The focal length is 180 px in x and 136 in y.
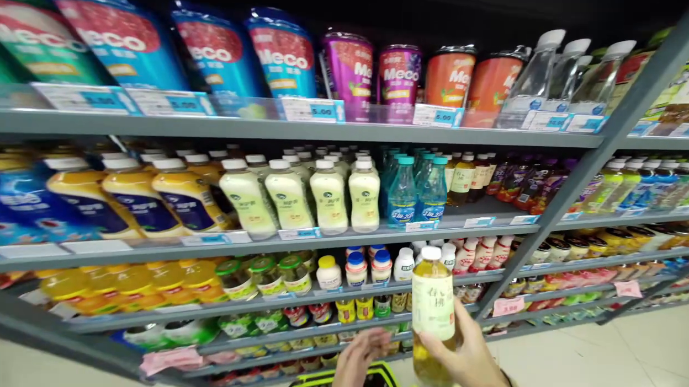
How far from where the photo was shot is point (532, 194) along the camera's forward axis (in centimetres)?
39.9

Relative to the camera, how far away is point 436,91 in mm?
260

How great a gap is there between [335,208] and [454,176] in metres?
0.347

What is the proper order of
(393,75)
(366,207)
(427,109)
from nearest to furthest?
(427,109) < (393,75) < (366,207)

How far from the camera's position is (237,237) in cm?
42.3

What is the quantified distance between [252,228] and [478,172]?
1.946ft

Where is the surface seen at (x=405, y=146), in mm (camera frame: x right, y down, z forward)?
(198, -203, 540)

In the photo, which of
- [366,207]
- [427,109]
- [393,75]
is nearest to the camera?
[427,109]

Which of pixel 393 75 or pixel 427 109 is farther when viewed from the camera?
pixel 393 75

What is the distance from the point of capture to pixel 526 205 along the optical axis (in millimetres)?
414

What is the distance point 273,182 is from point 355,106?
0.224m

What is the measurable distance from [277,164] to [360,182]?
0.151 metres

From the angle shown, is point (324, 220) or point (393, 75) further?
point (324, 220)

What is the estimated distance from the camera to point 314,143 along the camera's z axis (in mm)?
645

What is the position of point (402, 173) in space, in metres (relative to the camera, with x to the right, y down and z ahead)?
(0.117, -0.052, 0.333)

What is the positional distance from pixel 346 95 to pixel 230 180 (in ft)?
0.902

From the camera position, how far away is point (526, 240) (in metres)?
0.403

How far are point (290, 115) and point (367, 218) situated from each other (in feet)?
0.894

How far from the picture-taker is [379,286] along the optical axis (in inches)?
20.83

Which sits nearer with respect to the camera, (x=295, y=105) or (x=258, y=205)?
(x=295, y=105)

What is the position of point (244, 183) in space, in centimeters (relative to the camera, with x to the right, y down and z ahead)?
(-16.7, -2.3, 37.2)

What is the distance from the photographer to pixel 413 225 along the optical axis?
380 millimetres

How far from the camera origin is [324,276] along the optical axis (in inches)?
21.01
